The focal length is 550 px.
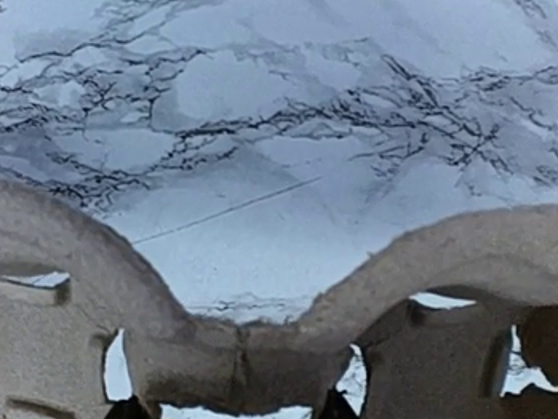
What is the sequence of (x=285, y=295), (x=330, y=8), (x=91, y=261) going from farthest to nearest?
(x=330, y=8), (x=285, y=295), (x=91, y=261)

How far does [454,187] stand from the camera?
293mm

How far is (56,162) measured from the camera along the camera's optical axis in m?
0.31

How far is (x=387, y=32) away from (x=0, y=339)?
269 mm

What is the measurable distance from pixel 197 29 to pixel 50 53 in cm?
9.7

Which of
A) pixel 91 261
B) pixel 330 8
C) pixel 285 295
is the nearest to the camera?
pixel 91 261

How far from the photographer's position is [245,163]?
0.30 metres

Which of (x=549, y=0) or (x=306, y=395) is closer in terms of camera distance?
(x=306, y=395)

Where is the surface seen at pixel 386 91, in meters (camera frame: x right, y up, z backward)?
(0.061, 0.065, -0.302)

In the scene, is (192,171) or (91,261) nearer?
(91,261)

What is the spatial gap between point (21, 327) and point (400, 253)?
8.1cm

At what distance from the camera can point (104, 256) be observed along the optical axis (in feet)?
0.23

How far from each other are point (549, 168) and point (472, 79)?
0.07 metres

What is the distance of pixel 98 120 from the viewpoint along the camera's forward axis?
31.0 centimetres

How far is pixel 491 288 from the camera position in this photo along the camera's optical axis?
0.09 m

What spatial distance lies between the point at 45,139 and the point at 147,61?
79 mm

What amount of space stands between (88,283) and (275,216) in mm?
224

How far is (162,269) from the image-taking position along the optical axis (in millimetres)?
295

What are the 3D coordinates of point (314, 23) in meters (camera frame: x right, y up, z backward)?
(0.022, 0.108, -0.311)

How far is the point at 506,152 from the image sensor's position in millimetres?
294

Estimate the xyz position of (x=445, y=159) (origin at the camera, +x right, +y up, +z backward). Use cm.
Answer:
(9.2, 2.6, -29.5)

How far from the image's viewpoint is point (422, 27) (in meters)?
0.31

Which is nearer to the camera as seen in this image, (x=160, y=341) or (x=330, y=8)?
(x=160, y=341)
